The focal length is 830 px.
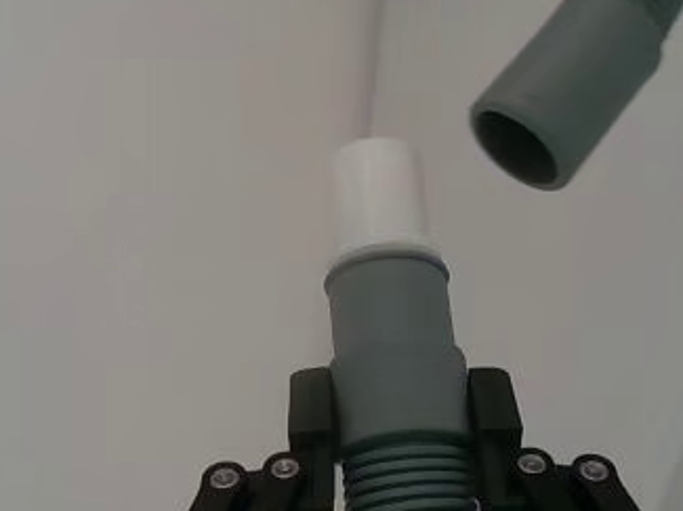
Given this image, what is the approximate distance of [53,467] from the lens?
0.441 m

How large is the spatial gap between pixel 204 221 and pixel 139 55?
120 millimetres

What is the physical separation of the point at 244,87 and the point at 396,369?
1.568 ft

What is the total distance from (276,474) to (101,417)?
13.67 inches

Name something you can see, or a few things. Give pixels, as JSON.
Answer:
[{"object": "hollow cuff", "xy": [562, 95]}]

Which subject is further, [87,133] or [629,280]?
[87,133]

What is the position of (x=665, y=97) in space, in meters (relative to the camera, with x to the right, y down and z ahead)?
(0.137, -0.066, 0.348)

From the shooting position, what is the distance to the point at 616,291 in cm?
33.5

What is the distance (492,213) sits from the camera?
431 millimetres

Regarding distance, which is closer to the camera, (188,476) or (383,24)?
(188,476)

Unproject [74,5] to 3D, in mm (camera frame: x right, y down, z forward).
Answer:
(-173, -162, 552)

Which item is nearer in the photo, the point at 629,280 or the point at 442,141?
the point at 629,280

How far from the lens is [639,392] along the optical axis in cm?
30.6

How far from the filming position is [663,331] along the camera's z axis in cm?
30.8

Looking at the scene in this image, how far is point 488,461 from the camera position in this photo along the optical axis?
0.464 ft

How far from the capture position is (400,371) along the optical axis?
150 mm

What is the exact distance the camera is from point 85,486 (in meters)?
0.445

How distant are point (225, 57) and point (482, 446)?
0.499 metres
